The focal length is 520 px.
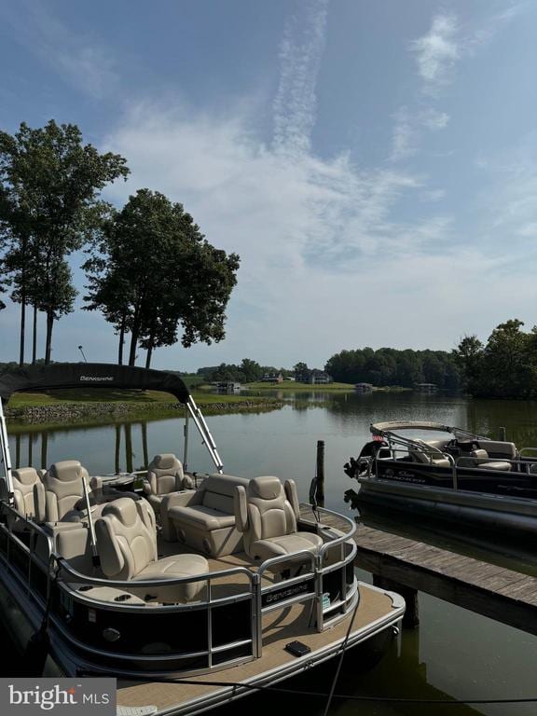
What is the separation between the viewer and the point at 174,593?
17.7 feet

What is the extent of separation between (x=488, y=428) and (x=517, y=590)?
99.2ft

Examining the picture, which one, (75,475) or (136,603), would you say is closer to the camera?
(136,603)

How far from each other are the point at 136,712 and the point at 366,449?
14366mm

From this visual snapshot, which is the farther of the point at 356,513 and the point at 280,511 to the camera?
the point at 356,513

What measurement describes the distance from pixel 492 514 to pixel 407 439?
11.3 feet

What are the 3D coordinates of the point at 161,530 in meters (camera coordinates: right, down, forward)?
(-1.71, 2.78, 8.34)

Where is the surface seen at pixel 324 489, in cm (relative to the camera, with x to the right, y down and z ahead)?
(188, 439, 1730)

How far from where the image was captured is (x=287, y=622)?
18.3 feet

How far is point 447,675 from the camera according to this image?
626cm

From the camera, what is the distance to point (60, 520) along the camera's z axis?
774 centimetres

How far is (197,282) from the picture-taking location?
144 ft

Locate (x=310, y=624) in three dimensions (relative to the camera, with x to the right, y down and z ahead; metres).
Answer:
(0.45, 2.81, 5.48)

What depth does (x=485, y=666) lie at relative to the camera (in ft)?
20.9

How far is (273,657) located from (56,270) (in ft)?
133

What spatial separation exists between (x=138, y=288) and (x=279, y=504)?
132 feet

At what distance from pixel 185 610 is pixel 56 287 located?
4042 cm

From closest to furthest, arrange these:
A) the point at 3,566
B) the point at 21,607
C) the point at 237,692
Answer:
the point at 237,692 → the point at 21,607 → the point at 3,566

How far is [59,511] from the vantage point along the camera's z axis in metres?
7.98

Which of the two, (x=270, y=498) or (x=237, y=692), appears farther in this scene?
(x=270, y=498)

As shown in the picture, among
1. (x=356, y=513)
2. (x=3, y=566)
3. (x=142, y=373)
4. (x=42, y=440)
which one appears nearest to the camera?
(x=3, y=566)

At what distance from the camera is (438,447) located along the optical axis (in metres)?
17.5

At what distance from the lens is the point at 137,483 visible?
16266mm
